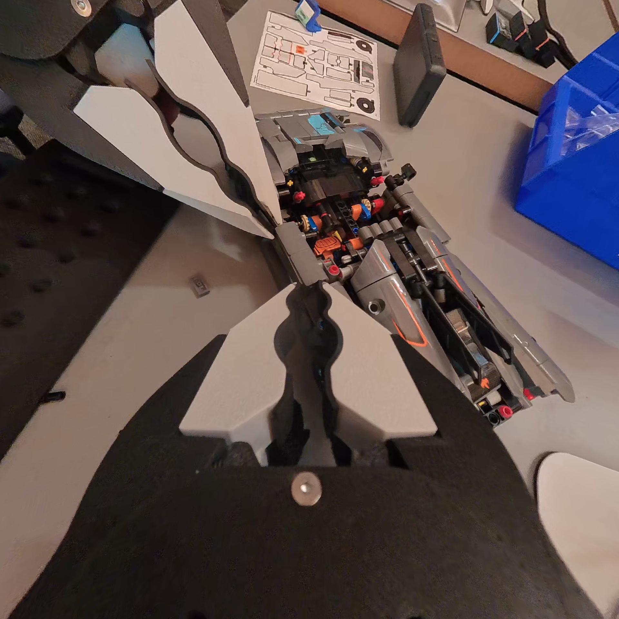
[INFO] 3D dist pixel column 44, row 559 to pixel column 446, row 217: 37.7 cm
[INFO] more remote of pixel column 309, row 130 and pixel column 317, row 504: pixel column 309, row 130
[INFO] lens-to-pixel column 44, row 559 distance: 12.7 cm
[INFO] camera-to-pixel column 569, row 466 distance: 19.7 cm
